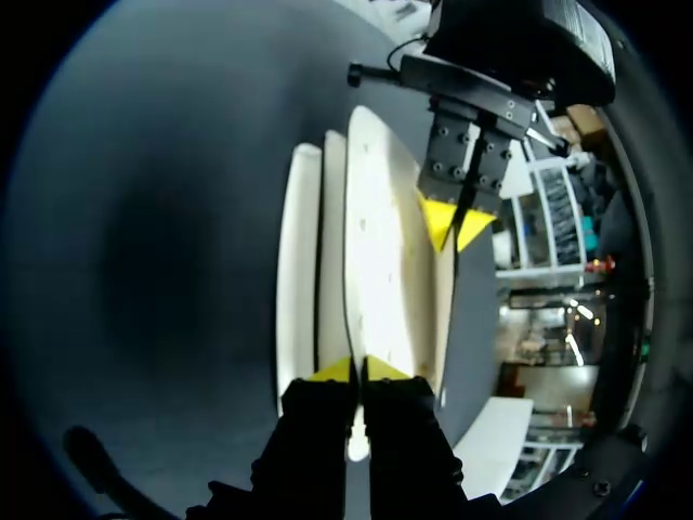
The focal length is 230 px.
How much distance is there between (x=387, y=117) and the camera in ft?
0.79

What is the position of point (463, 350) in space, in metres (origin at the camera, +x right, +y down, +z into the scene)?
(0.183, 0.140, 0.348)

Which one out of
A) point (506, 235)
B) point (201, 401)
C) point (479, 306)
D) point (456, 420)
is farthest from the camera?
point (506, 235)

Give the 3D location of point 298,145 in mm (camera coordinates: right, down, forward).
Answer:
(-44, -92, 150)

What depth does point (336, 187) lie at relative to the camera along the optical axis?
5.80 inches

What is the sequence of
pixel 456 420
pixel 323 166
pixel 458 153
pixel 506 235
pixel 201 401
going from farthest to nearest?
1. pixel 506 235
2. pixel 456 420
3. pixel 323 166
4. pixel 458 153
5. pixel 201 401

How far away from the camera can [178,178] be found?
91mm

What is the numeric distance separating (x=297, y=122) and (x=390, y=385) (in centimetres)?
18.3

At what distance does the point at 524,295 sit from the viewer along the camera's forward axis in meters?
2.25

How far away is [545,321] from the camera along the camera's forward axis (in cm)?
263.7

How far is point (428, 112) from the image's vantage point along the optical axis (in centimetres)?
34.4

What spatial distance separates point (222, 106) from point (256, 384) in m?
0.18

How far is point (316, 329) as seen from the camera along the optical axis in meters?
0.14

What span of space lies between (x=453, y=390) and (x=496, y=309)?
13.12 inches

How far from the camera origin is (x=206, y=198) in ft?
0.34

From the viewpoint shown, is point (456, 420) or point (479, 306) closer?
point (456, 420)

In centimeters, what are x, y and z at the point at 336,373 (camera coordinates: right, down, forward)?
(-0.9, 4.5, 9.2)

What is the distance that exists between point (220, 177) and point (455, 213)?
0.15 m

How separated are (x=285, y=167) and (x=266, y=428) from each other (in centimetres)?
17.6

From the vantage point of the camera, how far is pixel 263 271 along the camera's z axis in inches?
5.08

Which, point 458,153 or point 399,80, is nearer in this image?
point 399,80

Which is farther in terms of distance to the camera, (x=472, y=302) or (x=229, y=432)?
(x=472, y=302)

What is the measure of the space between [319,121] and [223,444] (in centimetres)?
25.0
